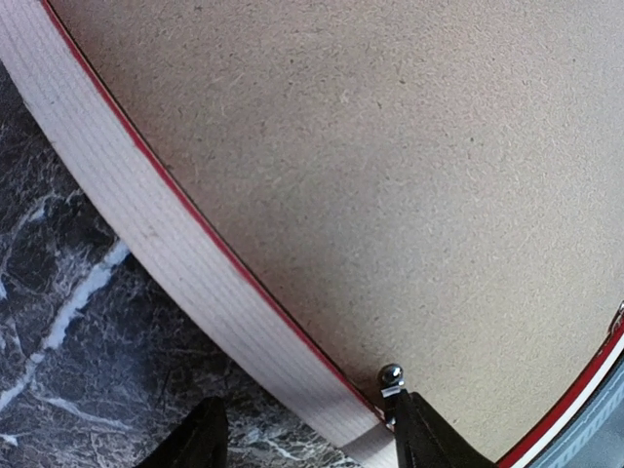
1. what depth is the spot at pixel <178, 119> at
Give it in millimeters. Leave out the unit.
68
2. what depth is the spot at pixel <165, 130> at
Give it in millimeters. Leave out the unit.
68
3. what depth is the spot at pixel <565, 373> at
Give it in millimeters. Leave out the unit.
123
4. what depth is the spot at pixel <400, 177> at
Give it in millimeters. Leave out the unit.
82
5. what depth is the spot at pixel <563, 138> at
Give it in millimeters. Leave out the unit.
92
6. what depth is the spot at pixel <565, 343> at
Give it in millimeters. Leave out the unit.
116
